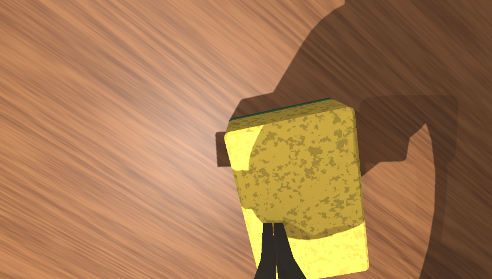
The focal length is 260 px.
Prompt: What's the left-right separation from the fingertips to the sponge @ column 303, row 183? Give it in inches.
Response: 0.6 inches to the right

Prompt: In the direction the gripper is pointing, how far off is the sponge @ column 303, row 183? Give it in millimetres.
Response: 5 millimetres

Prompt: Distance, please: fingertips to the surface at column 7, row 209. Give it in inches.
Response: 7.8 inches

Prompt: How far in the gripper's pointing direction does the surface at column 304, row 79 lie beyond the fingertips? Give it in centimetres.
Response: 4.3 centimetres

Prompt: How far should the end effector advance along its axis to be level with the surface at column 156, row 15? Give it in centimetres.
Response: 4.1 centimetres

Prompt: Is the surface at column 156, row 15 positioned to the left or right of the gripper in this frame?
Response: left

